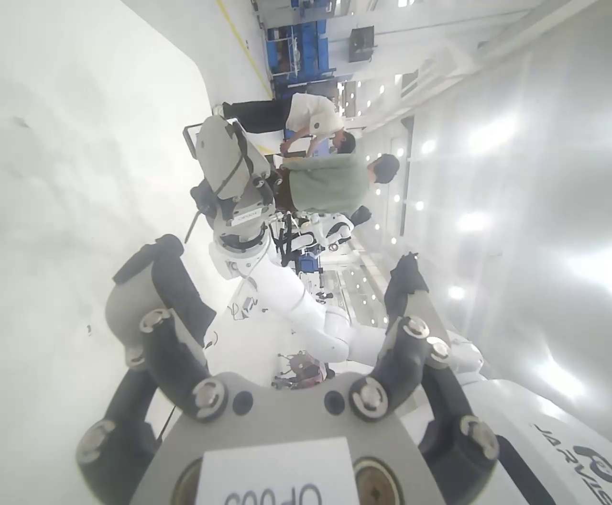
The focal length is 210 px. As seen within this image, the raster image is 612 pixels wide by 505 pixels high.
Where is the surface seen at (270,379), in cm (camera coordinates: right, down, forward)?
(-40.2, 220.5, 363.5)

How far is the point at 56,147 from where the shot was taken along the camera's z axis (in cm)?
22.0

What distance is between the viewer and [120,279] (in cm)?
8.7

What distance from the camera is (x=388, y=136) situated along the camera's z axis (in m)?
5.811

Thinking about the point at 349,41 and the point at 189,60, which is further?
the point at 349,41

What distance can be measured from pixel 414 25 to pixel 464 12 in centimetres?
71.3

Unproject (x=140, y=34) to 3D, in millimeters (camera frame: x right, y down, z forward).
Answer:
(-249, -350, 345)

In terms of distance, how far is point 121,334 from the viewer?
3.08 inches

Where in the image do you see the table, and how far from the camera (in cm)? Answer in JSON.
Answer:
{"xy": [71, 192], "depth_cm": 23.1}

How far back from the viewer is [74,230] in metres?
0.231

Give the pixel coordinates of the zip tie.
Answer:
[191,228]

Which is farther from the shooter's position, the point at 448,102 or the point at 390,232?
the point at 390,232

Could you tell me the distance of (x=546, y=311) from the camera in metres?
3.039

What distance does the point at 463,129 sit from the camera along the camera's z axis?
155.45 inches

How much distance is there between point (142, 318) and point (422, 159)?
6.021m

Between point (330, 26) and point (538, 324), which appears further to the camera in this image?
point (330, 26)

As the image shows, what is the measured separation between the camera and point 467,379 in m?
0.420

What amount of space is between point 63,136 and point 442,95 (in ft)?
19.716

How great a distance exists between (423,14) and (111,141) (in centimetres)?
553.4
